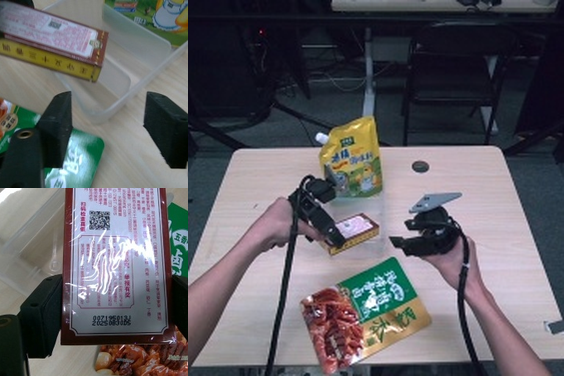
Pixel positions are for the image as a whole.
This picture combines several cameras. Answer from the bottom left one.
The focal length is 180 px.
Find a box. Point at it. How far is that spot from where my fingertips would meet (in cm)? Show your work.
Where the fingertips would meet: at (121, 297), depth: about 11.2 cm
Box: at (116, 262), depth: about 8.7 cm
Forward = object depth - fingertip depth = 8.7 - 11.2 = -2.5 cm
Right of the fingertips: about -0.5 cm
Down from the fingertips: about -1.8 cm
Total distance = sqrt(forward^2 + right^2 + down^2) = sqrt((-2.5)^2 + (-0.5)^2 + (-1.8)^2) = 3.1 cm
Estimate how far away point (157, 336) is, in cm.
8.3
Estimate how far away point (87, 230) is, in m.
0.088
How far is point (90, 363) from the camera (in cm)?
22.4
